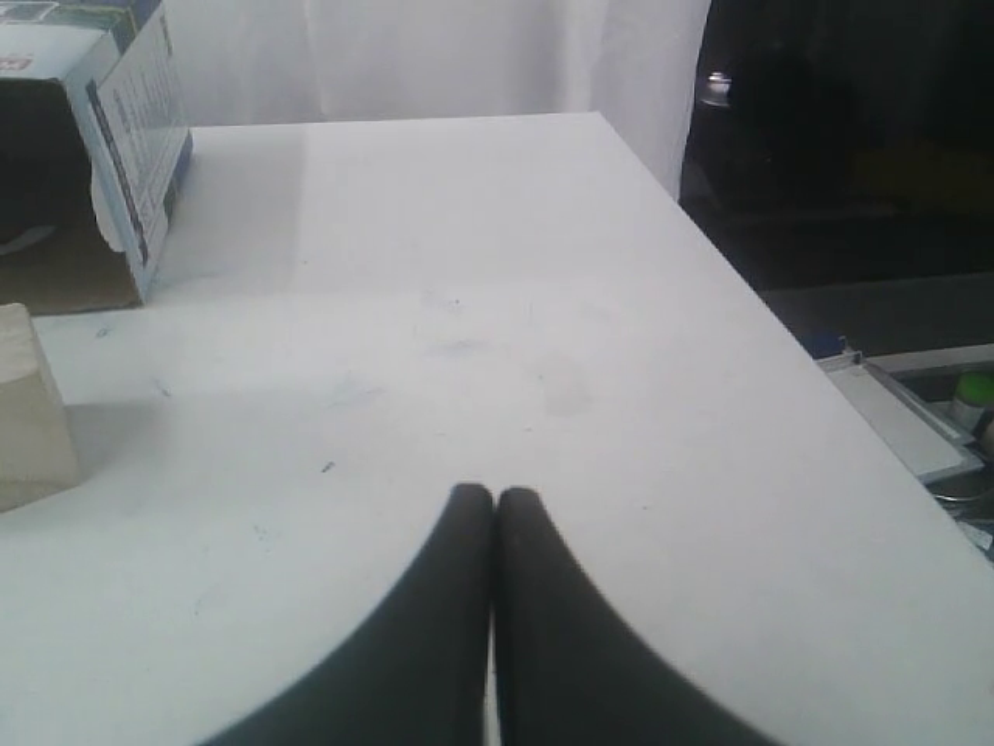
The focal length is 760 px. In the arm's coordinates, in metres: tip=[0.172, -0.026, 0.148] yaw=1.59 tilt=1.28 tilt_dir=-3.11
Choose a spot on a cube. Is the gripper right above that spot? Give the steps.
Cube: pixel (30, 412)
Where the gripper would land: below the image
Error right in the image ≈ -0.186 m
Error up in the image ≈ 0.154 m
Image right, in the arm's axes = (cos(yaw), sin(yaw)) = (cos(1.59), sin(1.59)) = (-0.019, 1.000)
Image up, in the arm's axes = (-sin(yaw), cos(yaw)) = (-1.000, -0.019)
Move = error right × image right + error up × image up = -0.186 × (-0.019, 1.000) + 0.154 × (-1.000, -0.019) = (-0.150, -0.189) m
Target = tip + move = (0.172, -0.026) + (-0.150, -0.189) = (0.022, -0.215) m
Distance to move = √((-0.150)² + (-0.189)²) = 0.241 m
Lined up (within 0.02 m)? 0.241 ≥ 0.02, so no
